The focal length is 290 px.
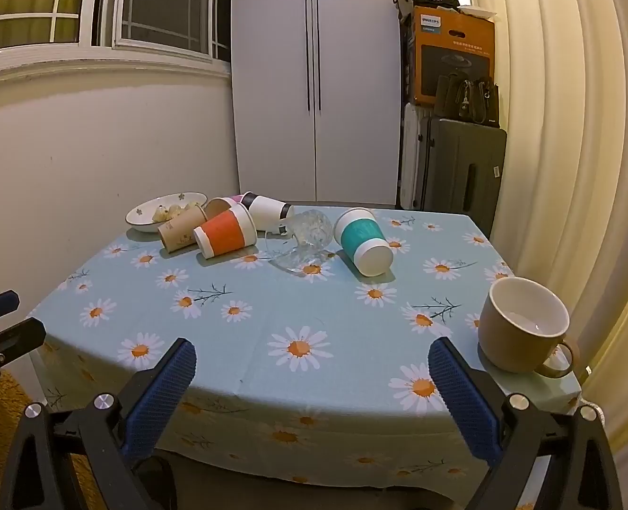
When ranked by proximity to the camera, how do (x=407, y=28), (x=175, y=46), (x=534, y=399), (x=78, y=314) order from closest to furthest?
(x=534, y=399) < (x=78, y=314) < (x=175, y=46) < (x=407, y=28)

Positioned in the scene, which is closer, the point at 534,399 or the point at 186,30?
the point at 534,399

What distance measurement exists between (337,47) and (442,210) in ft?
3.55

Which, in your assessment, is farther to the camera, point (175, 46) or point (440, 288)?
point (175, 46)

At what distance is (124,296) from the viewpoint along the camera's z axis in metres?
0.37

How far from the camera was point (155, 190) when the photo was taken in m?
1.04

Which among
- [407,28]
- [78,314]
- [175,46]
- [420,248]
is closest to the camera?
[78,314]

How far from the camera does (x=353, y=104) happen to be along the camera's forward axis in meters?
1.50

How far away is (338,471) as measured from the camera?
0.30m

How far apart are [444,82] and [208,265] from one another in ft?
4.04

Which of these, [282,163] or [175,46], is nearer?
[175,46]

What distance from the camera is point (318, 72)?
1435mm

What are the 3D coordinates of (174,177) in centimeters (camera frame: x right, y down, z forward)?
(-62.4, -35.2, 116.8)

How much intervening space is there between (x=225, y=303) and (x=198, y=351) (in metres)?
0.09

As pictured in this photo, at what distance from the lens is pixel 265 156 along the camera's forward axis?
1.72 meters

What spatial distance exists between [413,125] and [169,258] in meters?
1.39

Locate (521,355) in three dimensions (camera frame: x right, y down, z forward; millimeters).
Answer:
(196, 93, 209)

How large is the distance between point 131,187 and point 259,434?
97.7 centimetres

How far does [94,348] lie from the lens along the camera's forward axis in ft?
0.89

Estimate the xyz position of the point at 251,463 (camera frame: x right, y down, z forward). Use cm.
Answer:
(-8.6, 29.1, 32.2)

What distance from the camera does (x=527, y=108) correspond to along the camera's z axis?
85.8 cm

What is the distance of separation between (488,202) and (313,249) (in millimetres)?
1092

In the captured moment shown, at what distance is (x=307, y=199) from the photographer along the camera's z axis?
1834 mm
